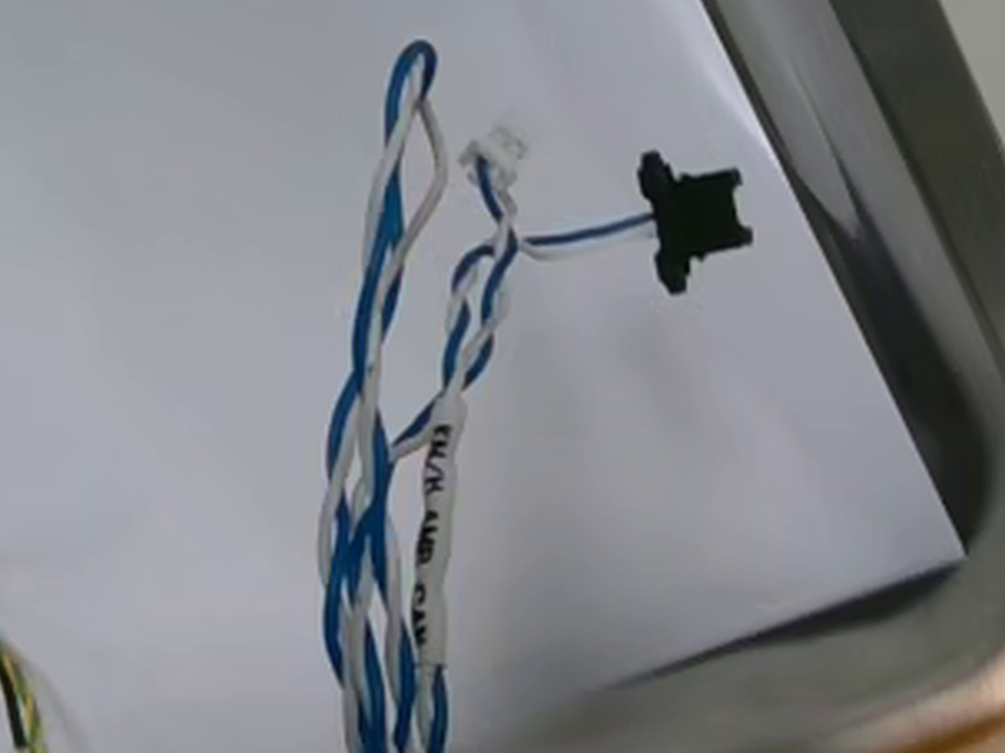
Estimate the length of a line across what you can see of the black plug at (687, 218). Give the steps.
True span: about 1.2 cm
Opposite edges: (654, 225), (735, 209)
Span in pixels = sqrt((735 - 654)^2 + (225 - 209)^2) = 83 px
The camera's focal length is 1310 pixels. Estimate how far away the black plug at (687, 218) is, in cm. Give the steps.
Distance = focal length * true span / span in pixels = 1310 * 1.2 / 83 = 18.9 cm
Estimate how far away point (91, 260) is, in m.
0.216
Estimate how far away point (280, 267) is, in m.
0.212
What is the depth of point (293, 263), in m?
0.212
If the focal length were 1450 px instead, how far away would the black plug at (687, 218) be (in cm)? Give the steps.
Distance = focal length * true span / span in pixels = 1450 * 1.2 / 83 = 21.0 cm
